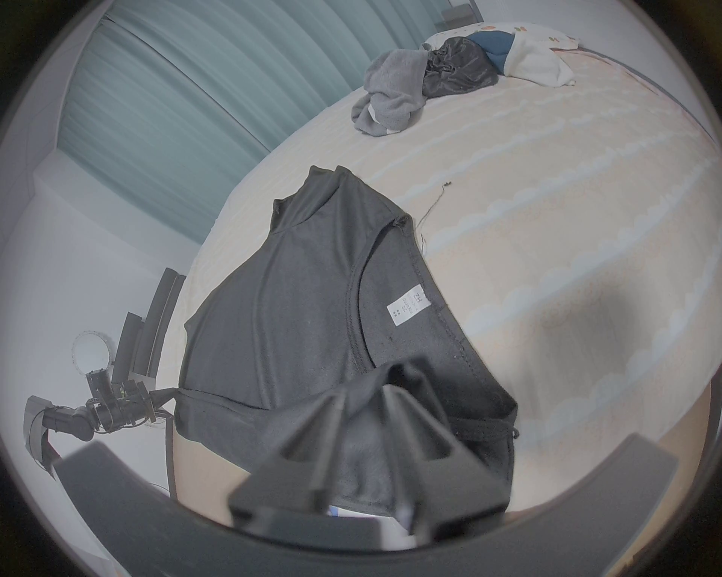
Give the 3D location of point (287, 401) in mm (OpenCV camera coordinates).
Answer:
(-70, 109, 166)

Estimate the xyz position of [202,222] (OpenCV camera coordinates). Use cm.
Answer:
(-182.5, -77.0, 179.3)

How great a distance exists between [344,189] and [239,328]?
25.6 cm

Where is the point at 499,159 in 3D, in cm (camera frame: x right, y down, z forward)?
(14.7, -13.7, 15.3)

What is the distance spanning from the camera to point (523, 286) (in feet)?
0.353

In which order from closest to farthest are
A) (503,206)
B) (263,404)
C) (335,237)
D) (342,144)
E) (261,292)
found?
(503,206)
(263,404)
(335,237)
(261,292)
(342,144)

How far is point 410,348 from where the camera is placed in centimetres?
13.3

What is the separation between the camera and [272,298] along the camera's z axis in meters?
0.247

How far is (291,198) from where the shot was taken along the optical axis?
0.348m

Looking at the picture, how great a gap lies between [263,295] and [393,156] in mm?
276

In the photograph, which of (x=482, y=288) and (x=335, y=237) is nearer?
(x=482, y=288)

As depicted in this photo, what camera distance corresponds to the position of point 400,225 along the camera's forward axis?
0.182 m

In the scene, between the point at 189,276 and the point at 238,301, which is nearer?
the point at 238,301

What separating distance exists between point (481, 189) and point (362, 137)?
0.996 feet

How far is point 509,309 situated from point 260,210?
0.554 metres

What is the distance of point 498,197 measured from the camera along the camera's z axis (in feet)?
0.463

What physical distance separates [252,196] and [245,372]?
2.115ft

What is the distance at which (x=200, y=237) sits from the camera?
197.4 cm

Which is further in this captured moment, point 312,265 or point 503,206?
point 312,265

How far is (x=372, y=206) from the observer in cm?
21.1

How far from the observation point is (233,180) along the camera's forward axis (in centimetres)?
141.2

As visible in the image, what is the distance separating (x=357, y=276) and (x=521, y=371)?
0.149m

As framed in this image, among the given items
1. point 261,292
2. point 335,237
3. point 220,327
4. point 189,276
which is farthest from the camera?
point 189,276
